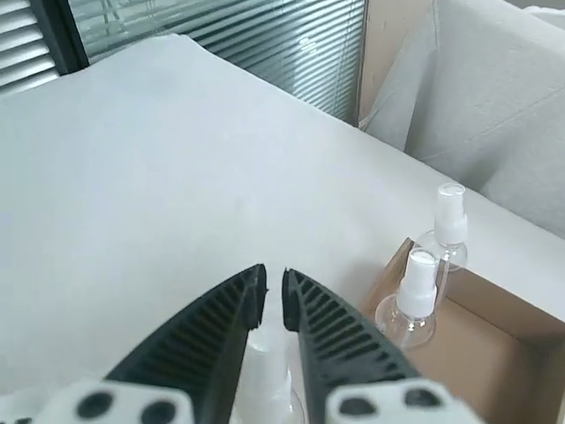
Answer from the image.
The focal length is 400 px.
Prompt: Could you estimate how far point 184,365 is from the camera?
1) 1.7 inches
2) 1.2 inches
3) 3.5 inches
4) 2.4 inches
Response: 3) 3.5 inches

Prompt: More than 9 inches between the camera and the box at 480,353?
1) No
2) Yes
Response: 2) Yes

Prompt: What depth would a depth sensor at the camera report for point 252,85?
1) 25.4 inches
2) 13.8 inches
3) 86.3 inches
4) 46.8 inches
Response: 1) 25.4 inches

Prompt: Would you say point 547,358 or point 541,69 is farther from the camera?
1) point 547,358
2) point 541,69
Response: 2) point 541,69

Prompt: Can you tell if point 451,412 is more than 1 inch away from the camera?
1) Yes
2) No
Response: 1) Yes

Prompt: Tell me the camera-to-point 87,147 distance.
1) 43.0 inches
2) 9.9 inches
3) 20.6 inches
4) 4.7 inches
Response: 3) 20.6 inches

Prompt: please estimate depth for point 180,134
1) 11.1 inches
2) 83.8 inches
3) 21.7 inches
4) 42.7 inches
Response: 3) 21.7 inches

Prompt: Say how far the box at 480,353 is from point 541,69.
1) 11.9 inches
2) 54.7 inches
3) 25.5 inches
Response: 1) 11.9 inches

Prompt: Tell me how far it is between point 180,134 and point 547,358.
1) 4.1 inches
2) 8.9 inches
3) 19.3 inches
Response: 3) 19.3 inches

